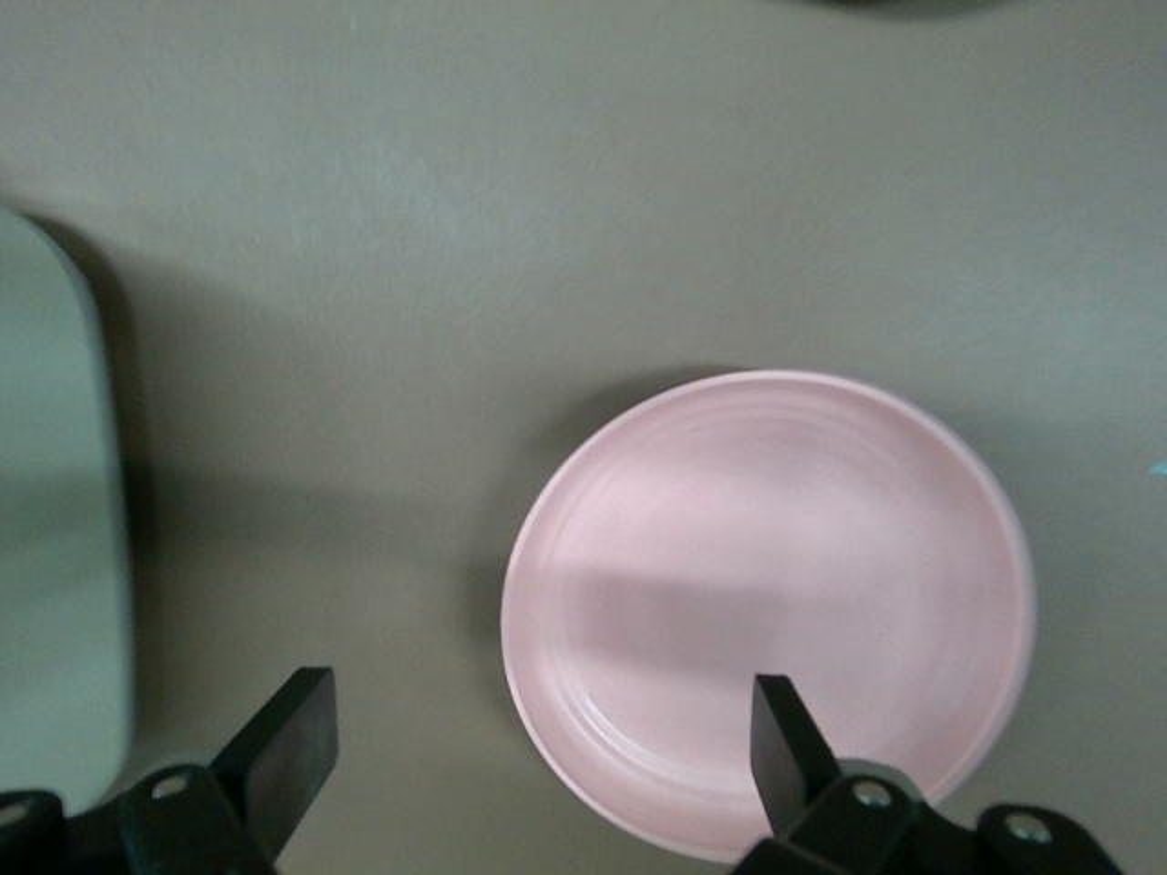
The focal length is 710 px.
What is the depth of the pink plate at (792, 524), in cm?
27.7
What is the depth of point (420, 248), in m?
0.269
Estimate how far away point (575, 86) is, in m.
0.257
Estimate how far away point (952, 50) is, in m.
0.252
